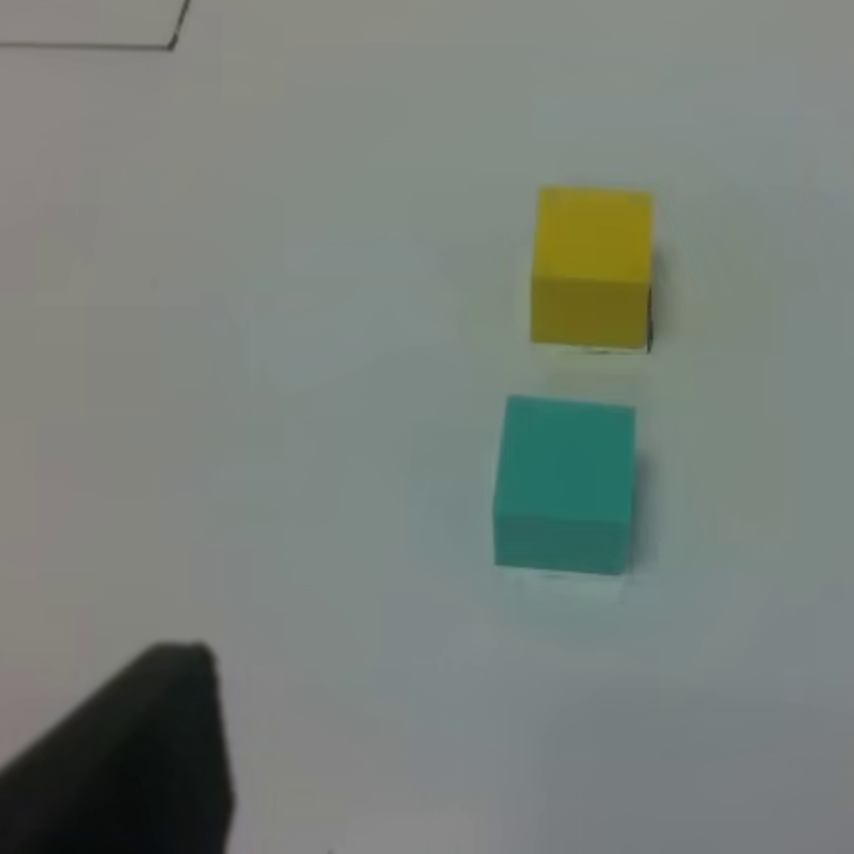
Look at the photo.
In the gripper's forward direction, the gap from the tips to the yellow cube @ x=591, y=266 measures 0.284 metres.
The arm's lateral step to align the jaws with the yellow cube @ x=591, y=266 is 0.024 metres to the right.
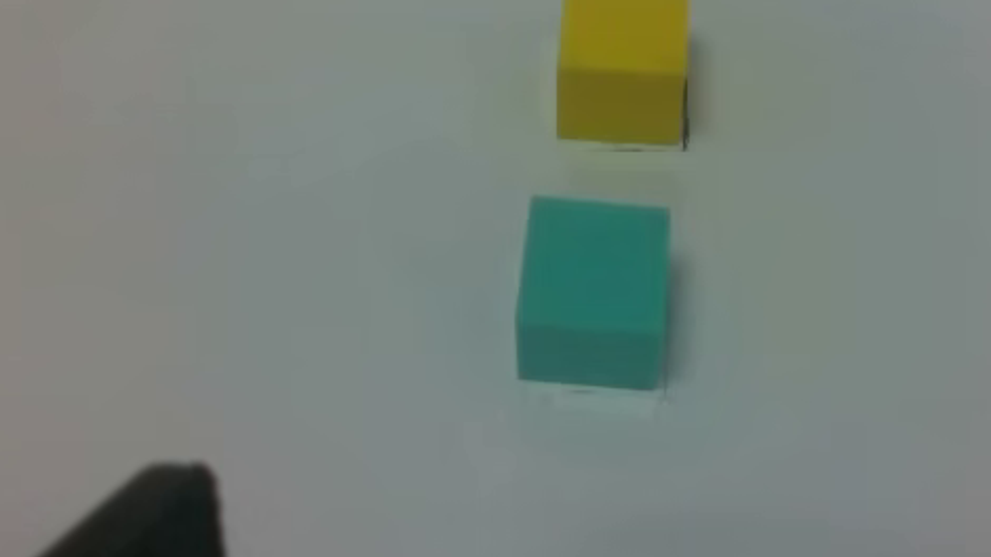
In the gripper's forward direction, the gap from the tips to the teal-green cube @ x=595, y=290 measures 0.215 metres.
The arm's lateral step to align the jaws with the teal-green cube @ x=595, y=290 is 0.012 metres to the right.
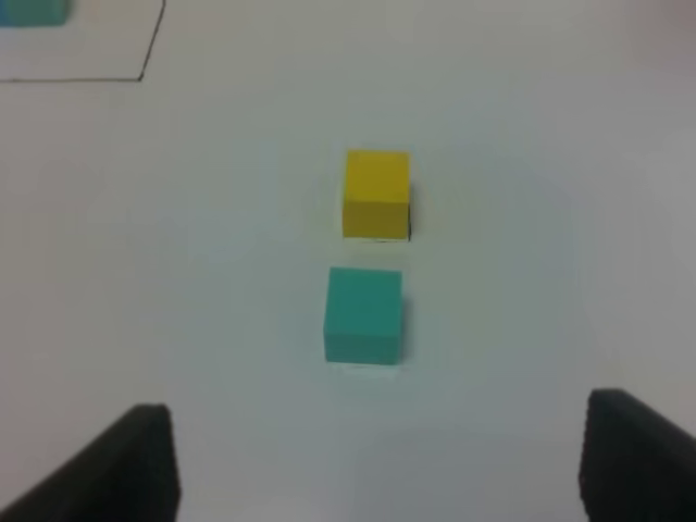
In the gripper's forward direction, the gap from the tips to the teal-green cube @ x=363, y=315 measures 0.215 metres.
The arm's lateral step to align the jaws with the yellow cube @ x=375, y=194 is 0.021 metres to the right.
